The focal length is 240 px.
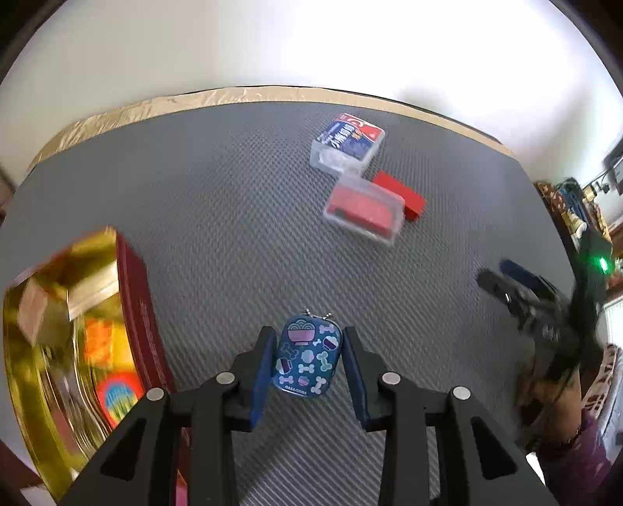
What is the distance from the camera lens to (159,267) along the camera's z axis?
16.8cm

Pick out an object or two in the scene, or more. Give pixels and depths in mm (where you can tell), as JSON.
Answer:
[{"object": "blue patterned tin", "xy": [308, 356], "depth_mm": 104}, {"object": "table", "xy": [218, 187], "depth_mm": 207}, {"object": "gold box", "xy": [78, 331]}, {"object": "plain white wall", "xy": [312, 47]}]

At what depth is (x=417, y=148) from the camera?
0.282 m

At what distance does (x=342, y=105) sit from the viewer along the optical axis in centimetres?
30.3

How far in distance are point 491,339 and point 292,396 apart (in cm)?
20.1

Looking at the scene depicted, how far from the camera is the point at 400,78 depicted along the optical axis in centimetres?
31.2

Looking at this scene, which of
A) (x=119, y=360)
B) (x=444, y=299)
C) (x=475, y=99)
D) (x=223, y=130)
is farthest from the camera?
(x=475, y=99)

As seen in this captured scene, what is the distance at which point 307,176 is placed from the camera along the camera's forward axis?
0.226 meters

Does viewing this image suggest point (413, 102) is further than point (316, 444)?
Yes

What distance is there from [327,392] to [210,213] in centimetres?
17.3

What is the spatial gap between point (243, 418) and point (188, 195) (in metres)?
0.200

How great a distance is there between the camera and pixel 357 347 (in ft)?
0.320

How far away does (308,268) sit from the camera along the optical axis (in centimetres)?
18.6

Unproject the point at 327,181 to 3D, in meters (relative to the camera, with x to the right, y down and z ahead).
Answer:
(0.020, -0.085, 0.227)

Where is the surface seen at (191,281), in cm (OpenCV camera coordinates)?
(-8.8, 1.0, 16.8)

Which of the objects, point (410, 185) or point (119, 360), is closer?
point (119, 360)

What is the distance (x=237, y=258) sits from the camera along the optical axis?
0.181m

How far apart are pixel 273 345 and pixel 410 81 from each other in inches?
19.17
